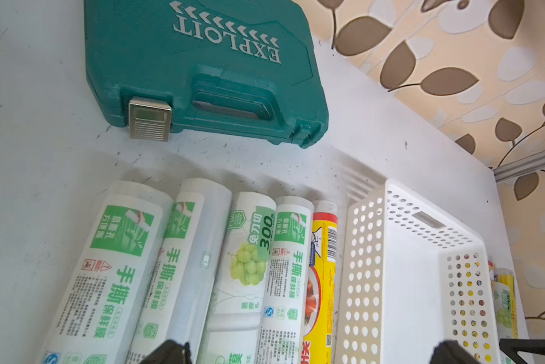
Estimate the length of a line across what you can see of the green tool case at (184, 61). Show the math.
True size: about 24.2 cm
Edge pixels: (86, 61), (315, 61)
Apparent size = 315 - 86 = 229 px
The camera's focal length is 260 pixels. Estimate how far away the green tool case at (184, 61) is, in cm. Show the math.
Distance = focal length * true size / apparent size = 260 * 24.2 / 229 = 27.5 cm
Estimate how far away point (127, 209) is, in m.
0.189
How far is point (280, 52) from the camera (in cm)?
31.8
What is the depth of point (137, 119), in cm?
22.4
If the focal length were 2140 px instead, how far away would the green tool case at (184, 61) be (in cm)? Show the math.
Distance = focal length * true size / apparent size = 2140 * 24.2 / 229 = 226.1 cm
